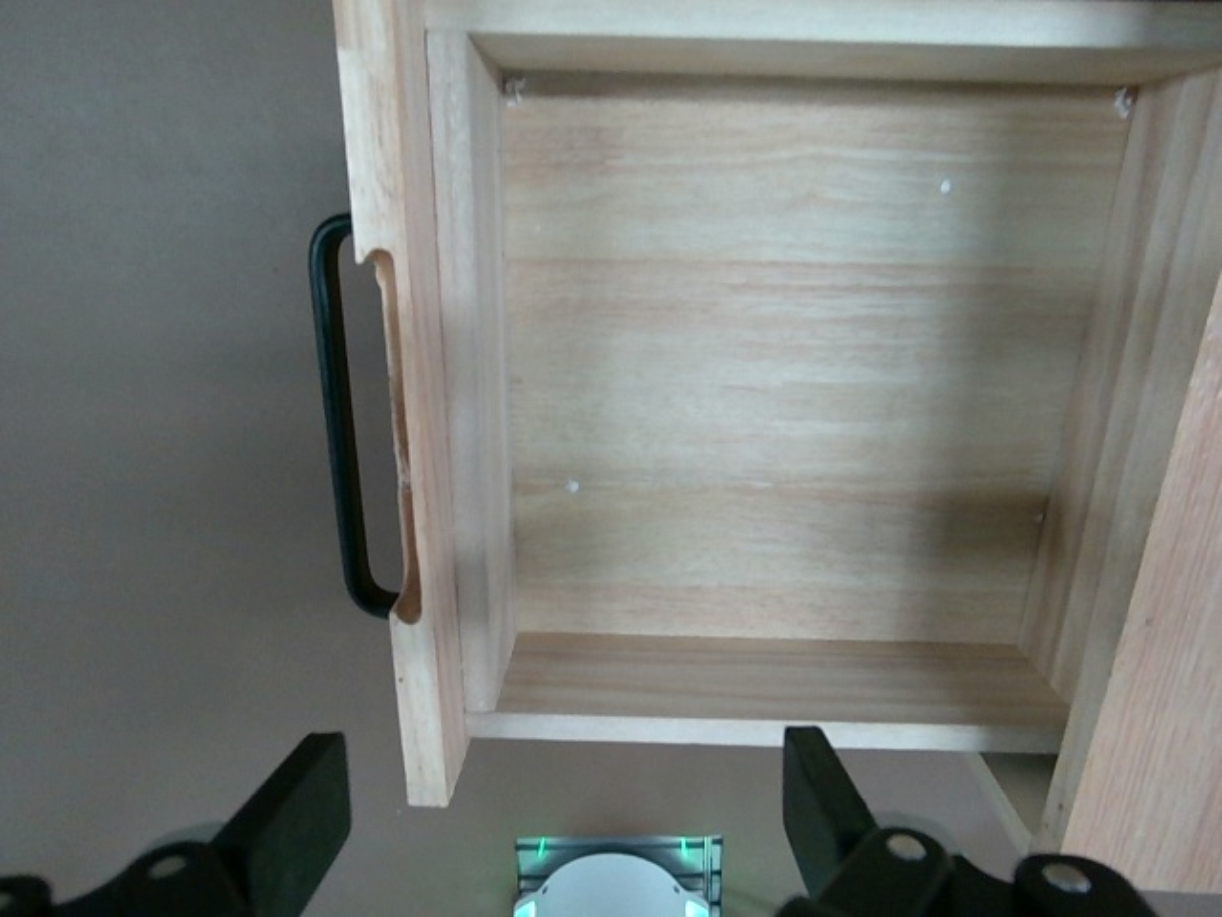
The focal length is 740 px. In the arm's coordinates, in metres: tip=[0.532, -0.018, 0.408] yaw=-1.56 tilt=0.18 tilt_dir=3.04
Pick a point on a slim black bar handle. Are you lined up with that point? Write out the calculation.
Slim black bar handle: pixel (338, 440)
Spot straight below the gripper: (596, 439)
Offset right in the picture ≈ -0.101 m
Offset up in the picture ≈ 0.016 m
Picture right, in the arm's axes = (cos(yaw), sin(yaw)) = (cos(-1.56), sin(-1.56)) = (0.011, -1.000)
Picture up, in the arm's axes = (-sin(yaw), cos(yaw)) = (1.000, 0.011)
Move = offset right · picture right + offset up · picture up = -0.101 · (0.011, -1.000) + 0.016 · (1.000, 0.011) = (0.015, 0.101) m
New position = tip + move = (0.532, -0.018) + (0.015, 0.101) = (0.547, 0.083) m
Distance to move = √(0.015² + 0.101²) = 0.102 m
Lined up (within 0.02 m)? 0.102 ≥ 0.02, so no
